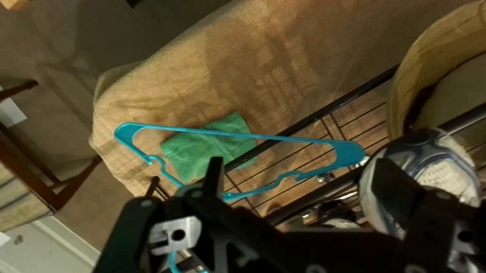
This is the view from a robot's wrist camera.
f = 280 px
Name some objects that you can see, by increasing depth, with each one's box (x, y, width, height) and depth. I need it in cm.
beige fabric basket: [387, 1, 99, 138], 39.1 cm
blue plastic hanger: [114, 122, 251, 80], 41.3 cm
beige blanket: [90, 0, 377, 195], 54.5 cm
green cloth: [161, 112, 95, 71], 60.0 cm
beige blanket: [0, 162, 52, 70], 108.2 cm
wooden chair: [0, 80, 102, 132], 113.4 cm

